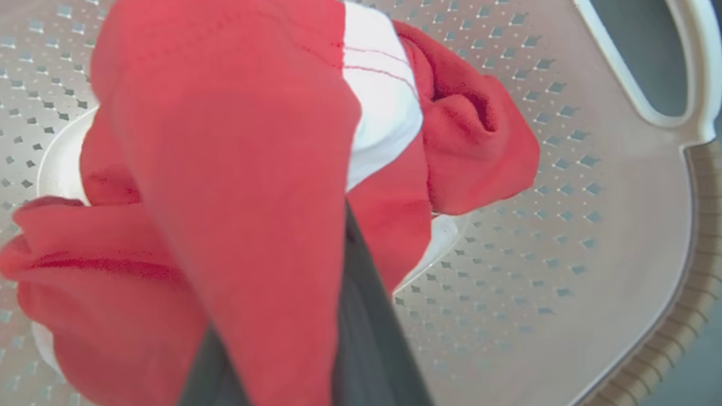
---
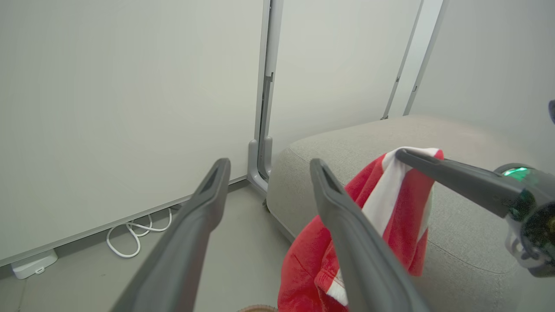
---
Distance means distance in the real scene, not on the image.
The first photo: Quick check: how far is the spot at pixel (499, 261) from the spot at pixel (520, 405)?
About 0.091 meters.

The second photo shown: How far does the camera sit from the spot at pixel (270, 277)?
About 0.603 meters.

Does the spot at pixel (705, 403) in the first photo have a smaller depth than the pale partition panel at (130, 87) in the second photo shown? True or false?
True.

